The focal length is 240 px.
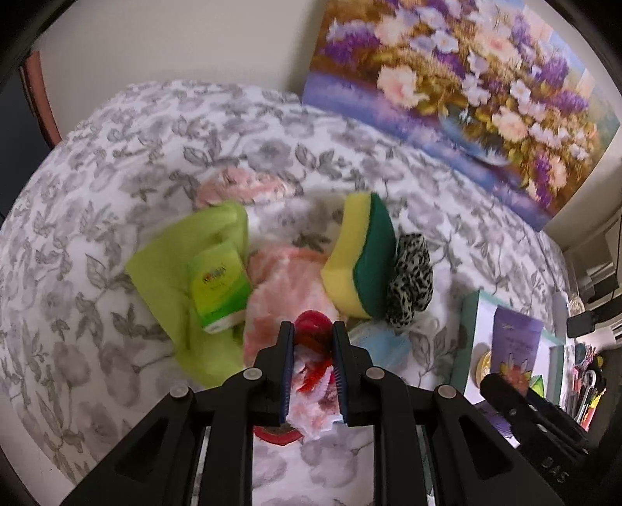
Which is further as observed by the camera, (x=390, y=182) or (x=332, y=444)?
(x=390, y=182)

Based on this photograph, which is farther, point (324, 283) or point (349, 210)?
point (349, 210)

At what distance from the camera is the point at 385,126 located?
0.346m

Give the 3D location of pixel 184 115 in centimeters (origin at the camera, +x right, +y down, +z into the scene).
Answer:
(-20.9, -25.3, 29.7)

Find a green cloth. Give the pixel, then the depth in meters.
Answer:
(171, 273), 0.191 meters

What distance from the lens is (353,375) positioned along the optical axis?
0.079 metres

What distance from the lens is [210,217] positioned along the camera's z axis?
21.5 centimetres

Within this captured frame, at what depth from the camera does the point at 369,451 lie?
16.5 centimetres

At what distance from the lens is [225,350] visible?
0.176 meters

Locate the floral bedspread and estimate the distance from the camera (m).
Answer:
[117,164], 0.239 m

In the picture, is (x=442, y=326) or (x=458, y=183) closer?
(x=442, y=326)

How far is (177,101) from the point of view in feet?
1.031

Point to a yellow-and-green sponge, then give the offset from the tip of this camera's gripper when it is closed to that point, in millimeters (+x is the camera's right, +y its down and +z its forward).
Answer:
(360, 257), offset (35, -42, 33)

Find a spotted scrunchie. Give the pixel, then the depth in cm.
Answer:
[412, 280], 18.6 cm

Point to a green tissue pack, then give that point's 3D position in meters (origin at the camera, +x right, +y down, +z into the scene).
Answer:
(220, 288), at (-0.066, 0.015, 0.166)

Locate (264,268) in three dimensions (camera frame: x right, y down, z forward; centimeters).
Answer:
(-3.4, 0.1, 17.9)

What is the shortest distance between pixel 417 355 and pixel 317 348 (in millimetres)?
150

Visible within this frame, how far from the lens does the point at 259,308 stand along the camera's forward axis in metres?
0.146

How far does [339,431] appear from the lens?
0.170 m

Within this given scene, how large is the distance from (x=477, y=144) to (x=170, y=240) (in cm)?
47.9

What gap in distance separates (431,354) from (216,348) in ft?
0.674

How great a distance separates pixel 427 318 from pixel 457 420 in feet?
0.645

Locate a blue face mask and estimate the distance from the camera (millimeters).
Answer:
(383,343), 183 millimeters
